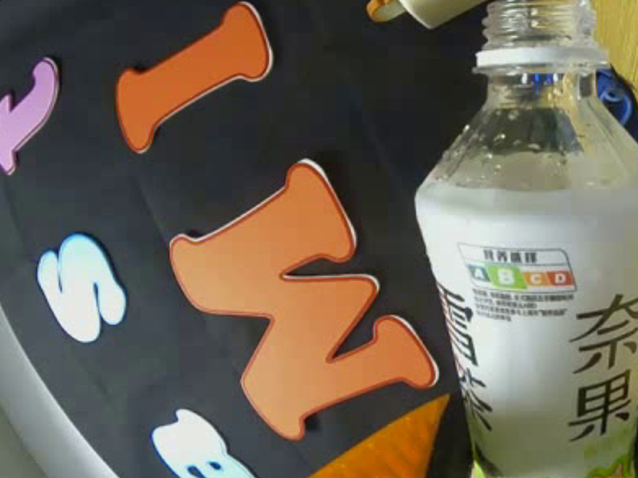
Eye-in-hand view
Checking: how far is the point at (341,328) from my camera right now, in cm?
Approximately 69.3 centimetres
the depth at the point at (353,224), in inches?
Approximately 26.7 inches
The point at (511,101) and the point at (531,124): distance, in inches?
Approximately 0.3 inches
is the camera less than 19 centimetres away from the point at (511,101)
Yep
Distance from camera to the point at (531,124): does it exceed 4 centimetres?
Yep
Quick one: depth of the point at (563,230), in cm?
Approximately 7.8 centimetres
